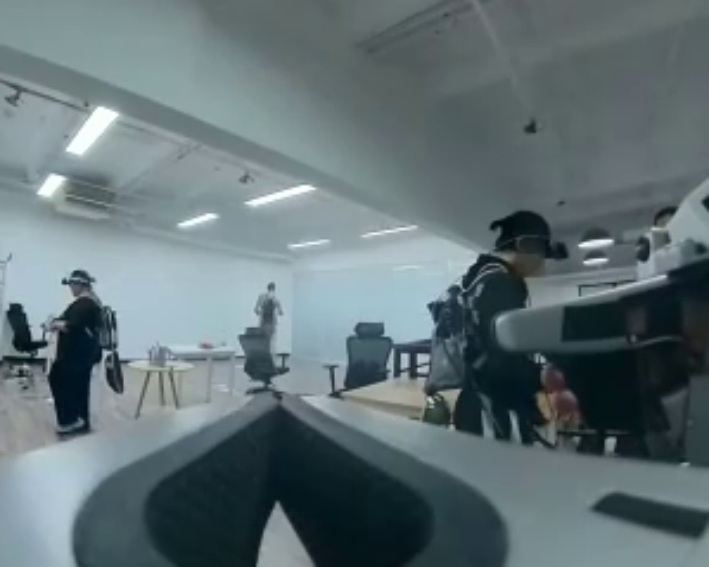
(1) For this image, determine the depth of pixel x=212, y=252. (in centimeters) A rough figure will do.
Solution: I'd estimate 603 centimeters.
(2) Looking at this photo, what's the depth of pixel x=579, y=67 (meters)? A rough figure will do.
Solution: Around 2.96 meters.
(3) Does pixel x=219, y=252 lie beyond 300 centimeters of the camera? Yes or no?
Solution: yes
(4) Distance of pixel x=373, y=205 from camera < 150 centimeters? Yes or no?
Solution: no
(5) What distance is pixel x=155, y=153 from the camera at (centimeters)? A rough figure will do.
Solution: Estimated at 420 centimeters.
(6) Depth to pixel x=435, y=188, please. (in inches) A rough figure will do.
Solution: Close to 146 inches.
